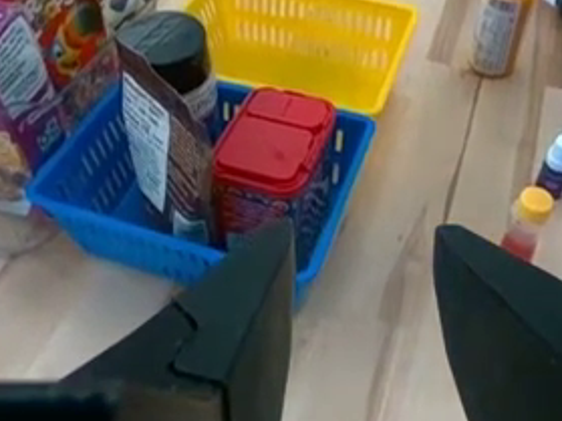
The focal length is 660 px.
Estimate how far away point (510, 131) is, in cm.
43.4
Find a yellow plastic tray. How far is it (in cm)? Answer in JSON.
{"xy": [307, 39], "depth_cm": 47.4}
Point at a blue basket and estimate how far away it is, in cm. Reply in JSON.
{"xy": [83, 188], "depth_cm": 35.2}
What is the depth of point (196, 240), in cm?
31.9
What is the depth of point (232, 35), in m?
0.487
